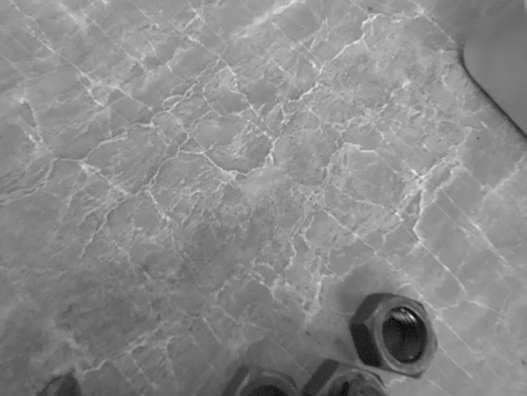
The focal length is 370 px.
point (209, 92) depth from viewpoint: 134 millimeters
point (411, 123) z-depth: 157 millimeters
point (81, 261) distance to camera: 105 millimeters
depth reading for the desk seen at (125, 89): 124 millimeters
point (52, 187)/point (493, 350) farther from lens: point (493, 350)
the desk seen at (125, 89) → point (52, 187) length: 41 millimeters
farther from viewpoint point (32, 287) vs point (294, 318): point (294, 318)
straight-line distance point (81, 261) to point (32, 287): 15 millimeters
